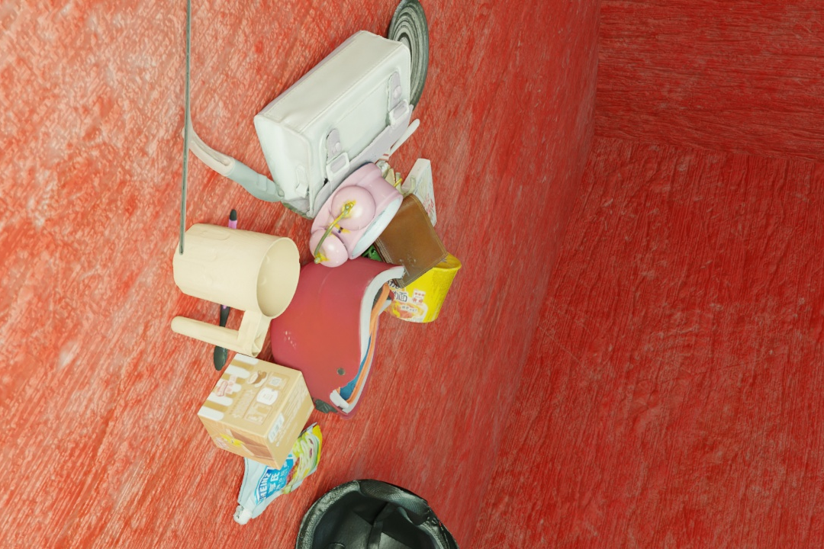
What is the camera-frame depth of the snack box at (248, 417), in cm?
83.4
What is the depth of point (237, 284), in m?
0.676
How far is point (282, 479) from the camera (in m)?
0.970
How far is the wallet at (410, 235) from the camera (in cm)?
110.0
